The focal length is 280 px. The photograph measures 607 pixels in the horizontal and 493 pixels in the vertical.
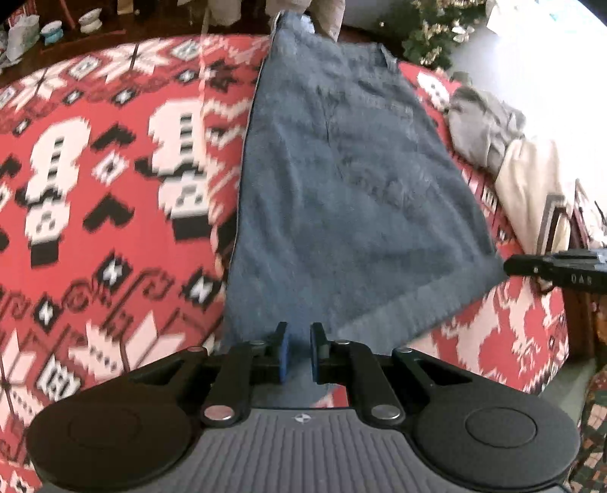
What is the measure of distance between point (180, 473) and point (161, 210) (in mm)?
194

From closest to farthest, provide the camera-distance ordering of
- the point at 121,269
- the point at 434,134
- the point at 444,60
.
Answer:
1. the point at 121,269
2. the point at 434,134
3. the point at 444,60

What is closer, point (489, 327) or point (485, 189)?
point (489, 327)

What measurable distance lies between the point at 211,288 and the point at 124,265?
0.068 metres

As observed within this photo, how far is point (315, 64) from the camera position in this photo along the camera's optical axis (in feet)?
0.774

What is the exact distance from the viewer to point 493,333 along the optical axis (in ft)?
0.884

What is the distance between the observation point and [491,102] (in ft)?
0.988

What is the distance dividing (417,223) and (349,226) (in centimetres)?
7.4

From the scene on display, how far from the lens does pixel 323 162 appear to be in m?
0.232

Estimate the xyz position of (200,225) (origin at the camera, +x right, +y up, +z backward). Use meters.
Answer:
(-0.076, 0.029, -0.201)

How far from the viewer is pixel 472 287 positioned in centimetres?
24.6

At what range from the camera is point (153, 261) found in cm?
18.3

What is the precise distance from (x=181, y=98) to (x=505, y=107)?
455mm

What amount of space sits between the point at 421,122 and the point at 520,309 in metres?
0.277

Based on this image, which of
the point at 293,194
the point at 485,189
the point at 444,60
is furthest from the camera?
the point at 444,60

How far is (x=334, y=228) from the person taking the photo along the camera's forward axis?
0.220 m

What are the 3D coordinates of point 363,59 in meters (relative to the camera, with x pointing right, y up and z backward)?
(0.076, 0.257, -0.280)

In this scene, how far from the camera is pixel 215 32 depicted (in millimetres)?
876

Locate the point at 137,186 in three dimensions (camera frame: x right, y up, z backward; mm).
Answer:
(-130, 62, -190)

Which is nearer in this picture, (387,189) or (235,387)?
(235,387)

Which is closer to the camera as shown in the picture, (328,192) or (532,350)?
(328,192)

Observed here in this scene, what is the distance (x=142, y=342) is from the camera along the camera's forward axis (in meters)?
0.168

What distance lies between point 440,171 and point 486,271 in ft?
0.396
